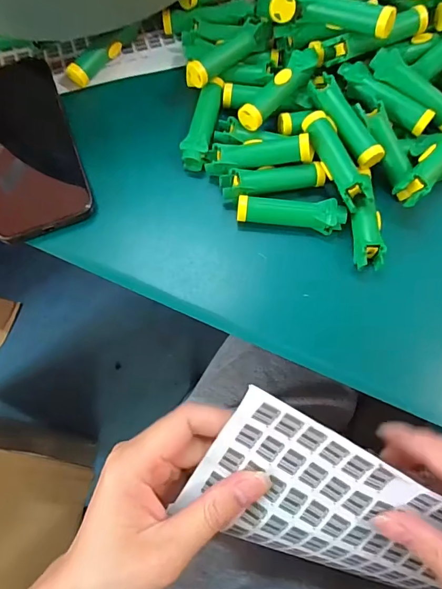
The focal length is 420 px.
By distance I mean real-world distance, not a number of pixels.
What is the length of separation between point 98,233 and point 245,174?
4.94 inches

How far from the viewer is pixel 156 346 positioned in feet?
3.434

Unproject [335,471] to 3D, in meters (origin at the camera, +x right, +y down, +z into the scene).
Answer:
(0.059, 0.091, 0.216)

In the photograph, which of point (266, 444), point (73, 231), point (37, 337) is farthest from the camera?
point (37, 337)

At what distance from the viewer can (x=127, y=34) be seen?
38.3 cm

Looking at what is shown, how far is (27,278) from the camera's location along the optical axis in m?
1.084

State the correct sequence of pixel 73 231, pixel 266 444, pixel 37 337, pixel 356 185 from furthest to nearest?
pixel 37 337 > pixel 73 231 > pixel 356 185 > pixel 266 444

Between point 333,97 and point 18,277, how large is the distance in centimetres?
98.1

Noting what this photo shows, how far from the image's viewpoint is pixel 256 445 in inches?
8.82

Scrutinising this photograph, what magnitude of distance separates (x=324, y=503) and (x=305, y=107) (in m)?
0.292

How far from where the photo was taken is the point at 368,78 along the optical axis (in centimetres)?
32.5

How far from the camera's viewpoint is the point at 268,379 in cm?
41.5

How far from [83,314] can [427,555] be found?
97.1 cm

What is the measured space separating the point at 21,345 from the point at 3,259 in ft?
0.749

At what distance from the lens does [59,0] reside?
422 millimetres

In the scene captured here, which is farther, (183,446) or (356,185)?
(356,185)

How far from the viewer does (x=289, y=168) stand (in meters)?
0.327

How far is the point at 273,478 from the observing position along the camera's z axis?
22.6 centimetres

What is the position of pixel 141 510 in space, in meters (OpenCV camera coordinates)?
(-0.041, 0.111, 0.217)

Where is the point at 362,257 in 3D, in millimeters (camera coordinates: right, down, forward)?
(102, -27, 306)

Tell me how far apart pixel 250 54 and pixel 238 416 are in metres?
0.300

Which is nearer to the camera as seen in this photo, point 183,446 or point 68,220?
point 183,446

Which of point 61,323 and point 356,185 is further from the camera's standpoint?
point 61,323
